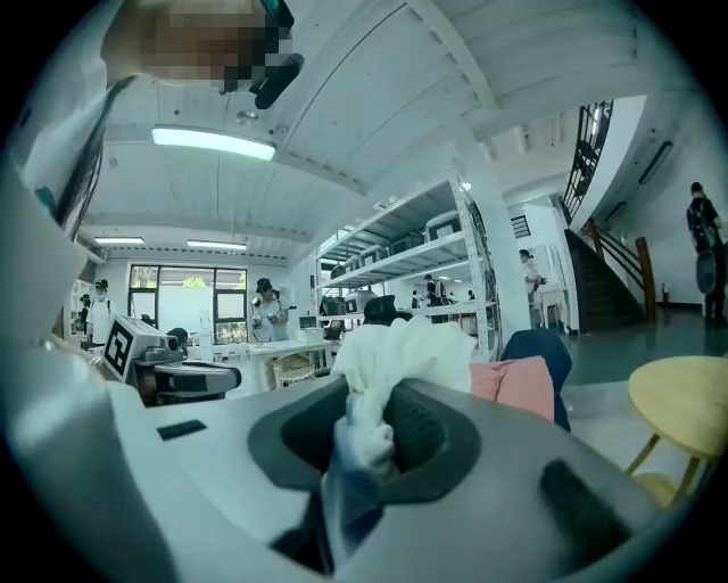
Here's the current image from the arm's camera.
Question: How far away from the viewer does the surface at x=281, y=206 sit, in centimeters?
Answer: 259.9 cm

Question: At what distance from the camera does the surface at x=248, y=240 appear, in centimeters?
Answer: 353.1 cm

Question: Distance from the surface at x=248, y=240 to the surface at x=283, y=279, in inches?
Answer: 69.9 in

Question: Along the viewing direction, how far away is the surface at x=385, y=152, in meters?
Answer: 1.783 m

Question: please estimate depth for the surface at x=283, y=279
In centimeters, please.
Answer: 507.7 cm

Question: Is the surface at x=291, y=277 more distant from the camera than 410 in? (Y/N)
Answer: N

